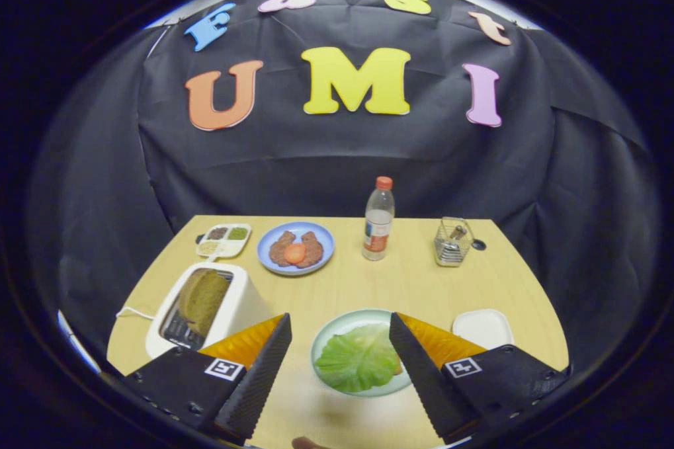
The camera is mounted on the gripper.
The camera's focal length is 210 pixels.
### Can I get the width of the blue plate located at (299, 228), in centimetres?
~21.0 cm.

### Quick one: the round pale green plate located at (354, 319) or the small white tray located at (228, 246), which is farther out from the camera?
The small white tray.

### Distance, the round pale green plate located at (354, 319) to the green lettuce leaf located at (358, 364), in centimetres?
~11.0 cm.

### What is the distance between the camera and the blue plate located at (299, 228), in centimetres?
~62.7 cm.

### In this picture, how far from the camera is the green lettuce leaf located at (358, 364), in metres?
~0.270 m.

